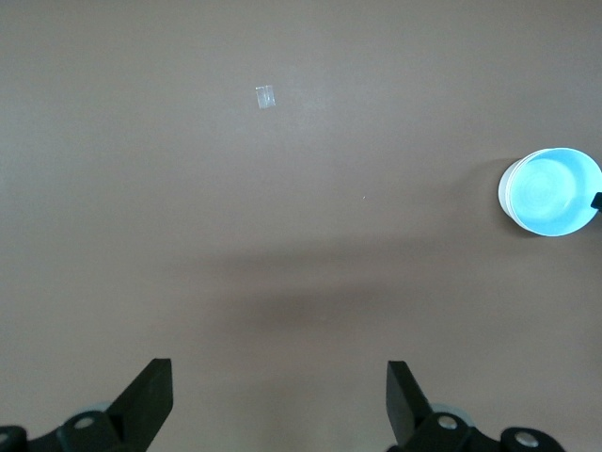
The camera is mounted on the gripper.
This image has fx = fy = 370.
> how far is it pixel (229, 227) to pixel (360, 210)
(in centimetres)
20.2 cm.
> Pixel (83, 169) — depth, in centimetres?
54.8 cm.
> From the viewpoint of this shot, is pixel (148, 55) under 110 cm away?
Yes.
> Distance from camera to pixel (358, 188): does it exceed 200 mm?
Yes.
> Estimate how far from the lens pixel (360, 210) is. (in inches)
21.9 in.
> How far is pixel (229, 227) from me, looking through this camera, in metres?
0.563 m.
